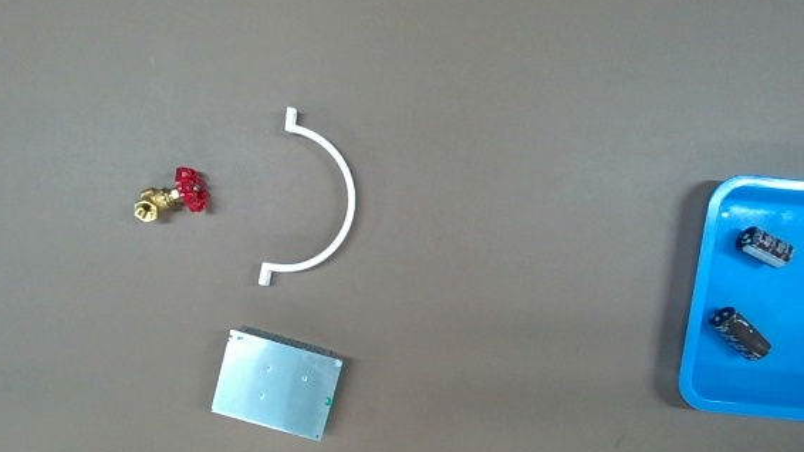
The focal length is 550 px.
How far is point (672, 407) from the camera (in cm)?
64.9
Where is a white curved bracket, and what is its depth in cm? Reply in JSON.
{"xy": [269, 269], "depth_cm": 61.7}
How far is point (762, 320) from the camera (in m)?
0.629
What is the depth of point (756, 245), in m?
0.593
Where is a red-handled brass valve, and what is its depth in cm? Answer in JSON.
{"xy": [189, 194], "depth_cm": 58.6}
